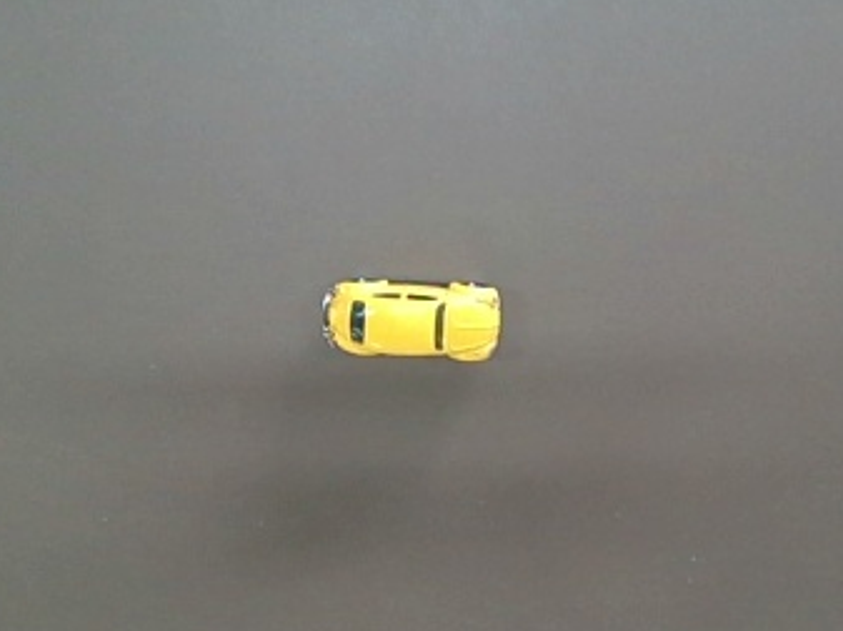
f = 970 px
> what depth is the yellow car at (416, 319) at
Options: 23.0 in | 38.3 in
23.0 in
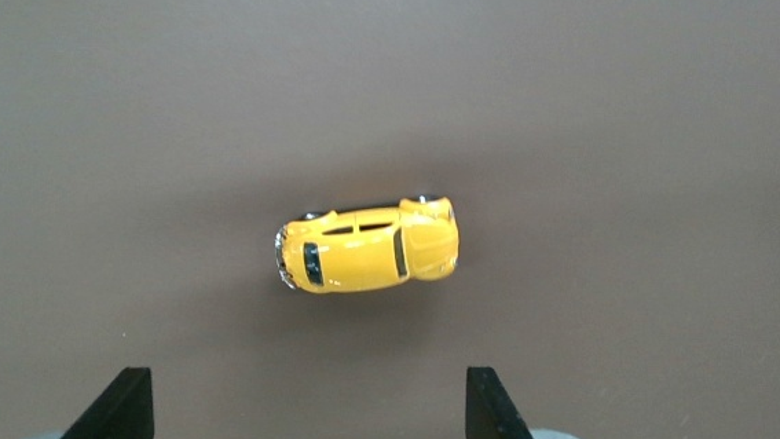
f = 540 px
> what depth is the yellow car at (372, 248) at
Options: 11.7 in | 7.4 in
11.7 in
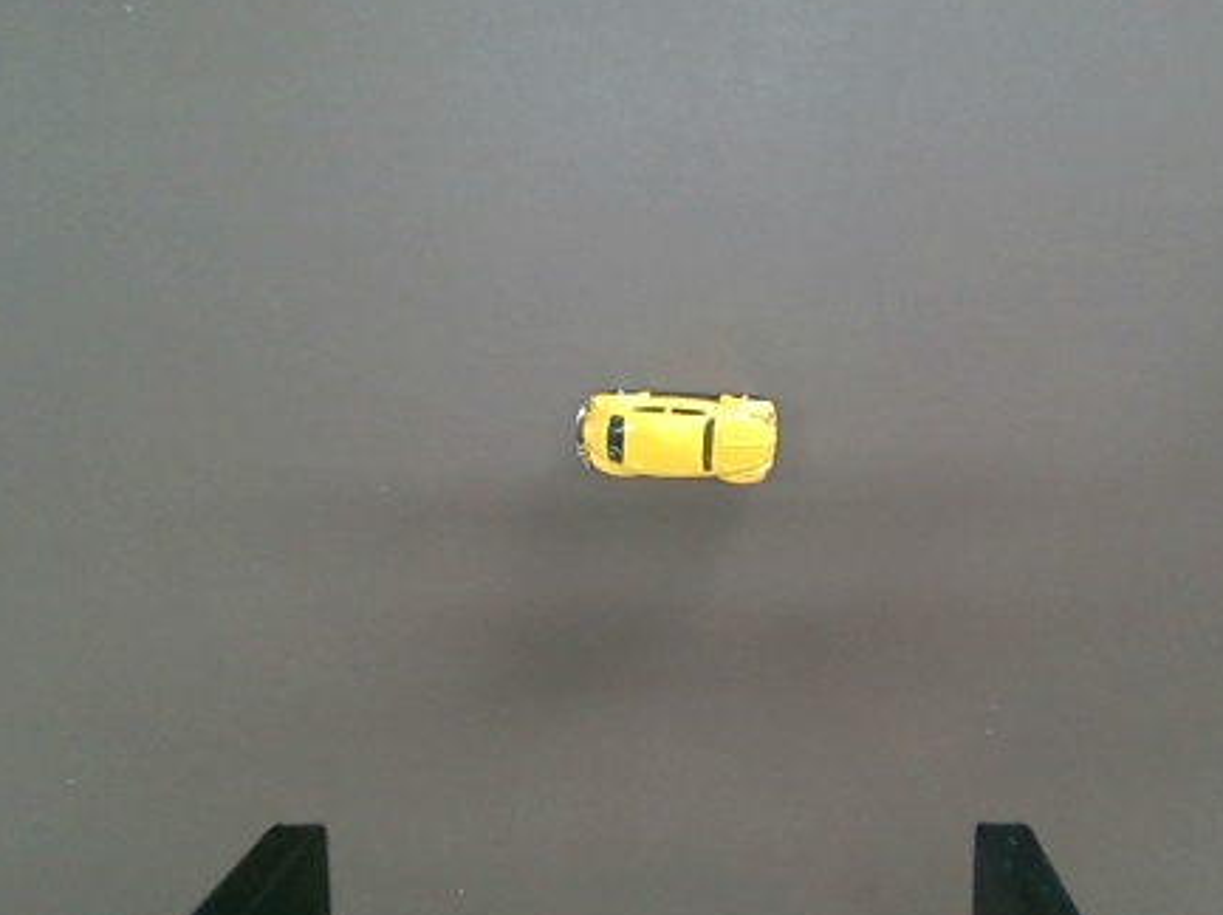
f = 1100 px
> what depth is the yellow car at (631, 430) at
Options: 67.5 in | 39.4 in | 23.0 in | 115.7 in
23.0 in
